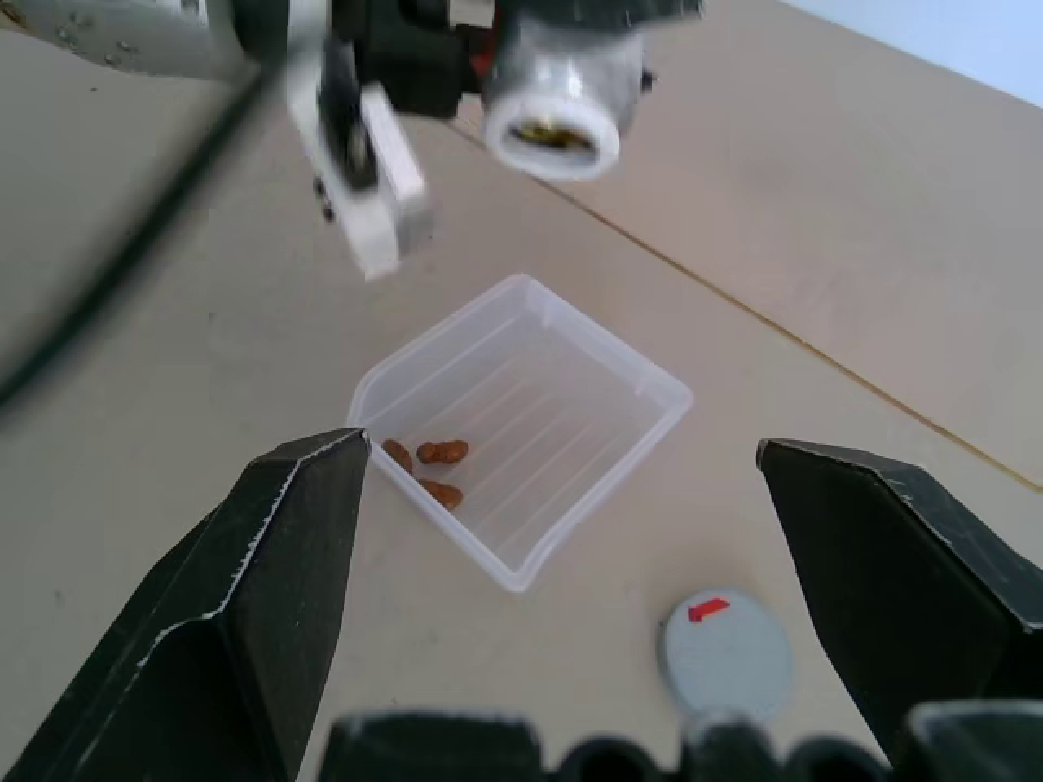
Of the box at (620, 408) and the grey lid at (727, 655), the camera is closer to the grey lid.
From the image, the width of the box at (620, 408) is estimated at 10.5 centimeters.
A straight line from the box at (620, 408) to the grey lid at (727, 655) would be 11.8 centimeters long.
